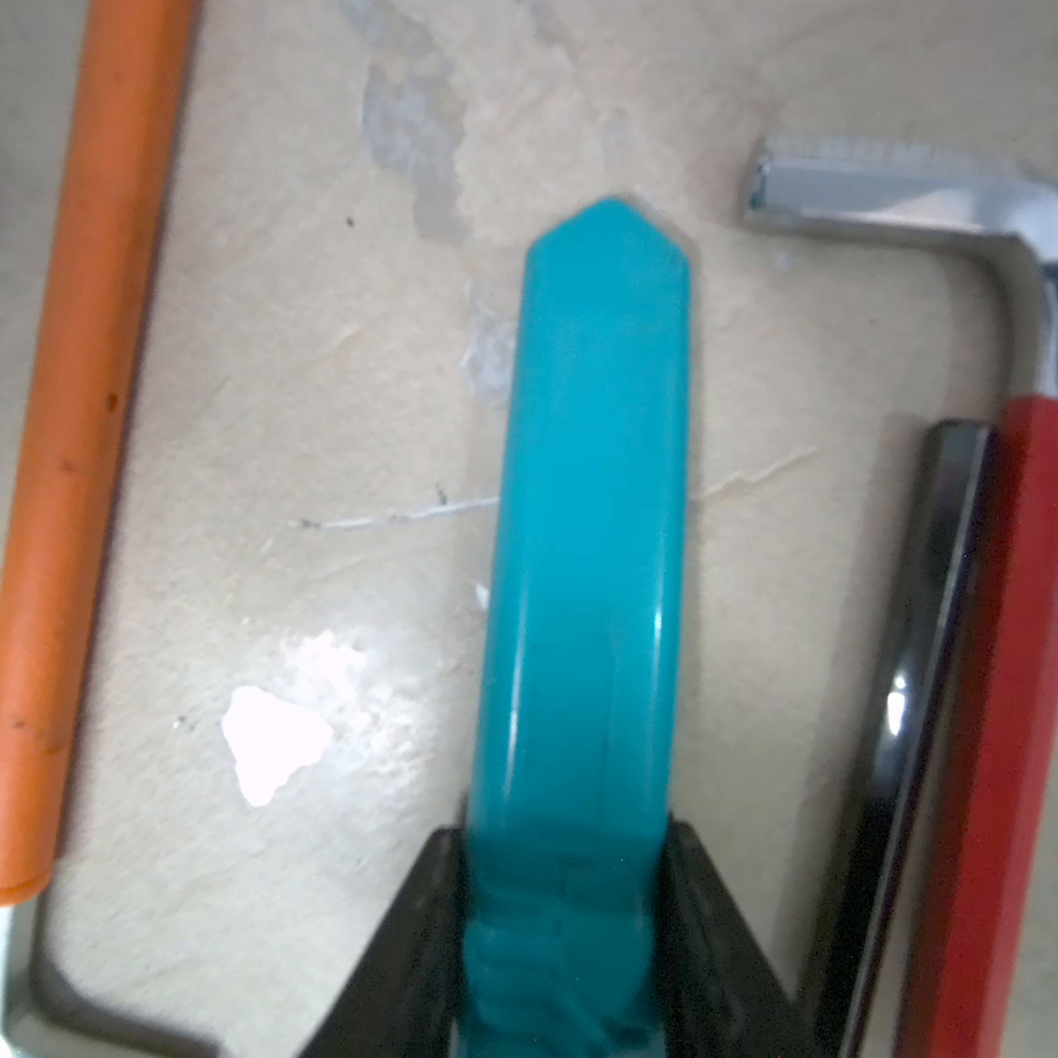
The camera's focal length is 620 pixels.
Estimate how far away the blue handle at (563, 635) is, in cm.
8.5
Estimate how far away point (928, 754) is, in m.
0.089
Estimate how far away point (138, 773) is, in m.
0.101
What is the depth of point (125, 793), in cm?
10.2
